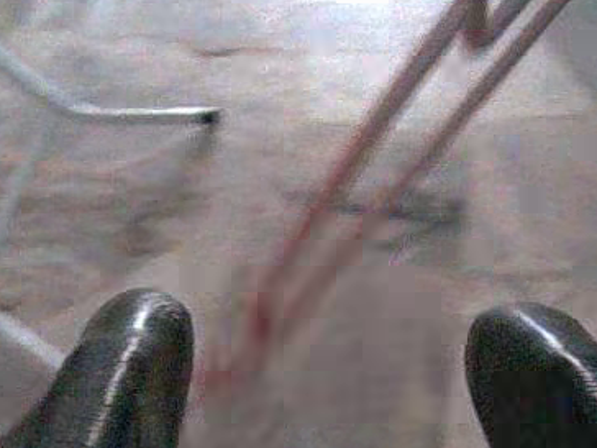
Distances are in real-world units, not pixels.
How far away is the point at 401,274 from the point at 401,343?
0.299ft

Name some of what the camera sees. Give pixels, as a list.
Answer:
- thin pinkish hanger [417,128]

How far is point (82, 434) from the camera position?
61 mm

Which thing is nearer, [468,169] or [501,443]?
[501,443]

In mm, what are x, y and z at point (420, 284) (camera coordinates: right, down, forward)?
(152, 76, 827)

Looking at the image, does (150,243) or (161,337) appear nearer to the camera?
(161,337)

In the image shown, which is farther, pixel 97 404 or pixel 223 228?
pixel 223 228

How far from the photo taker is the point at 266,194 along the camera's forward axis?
0.930 meters

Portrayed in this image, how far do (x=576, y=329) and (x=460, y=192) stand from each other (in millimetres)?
817

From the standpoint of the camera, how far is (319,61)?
3.473 feet

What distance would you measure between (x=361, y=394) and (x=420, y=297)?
14.2cm

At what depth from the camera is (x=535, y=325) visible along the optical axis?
0.086 metres

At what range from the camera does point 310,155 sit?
954mm

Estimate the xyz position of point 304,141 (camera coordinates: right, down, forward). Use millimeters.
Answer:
(8, -115, 968)

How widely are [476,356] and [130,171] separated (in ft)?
3.130

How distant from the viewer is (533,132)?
910mm

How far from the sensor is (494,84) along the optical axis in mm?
942

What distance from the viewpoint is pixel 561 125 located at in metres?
0.908
